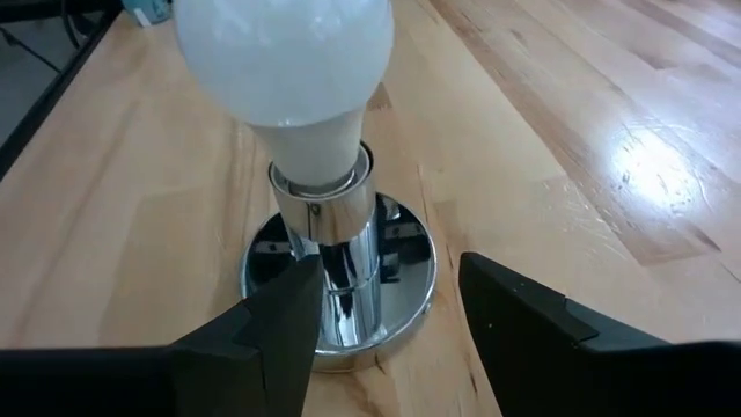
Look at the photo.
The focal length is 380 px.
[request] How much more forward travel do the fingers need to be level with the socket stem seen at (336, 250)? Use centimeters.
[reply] 3.6
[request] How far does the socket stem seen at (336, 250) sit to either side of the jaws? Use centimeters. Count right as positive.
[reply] -2.3
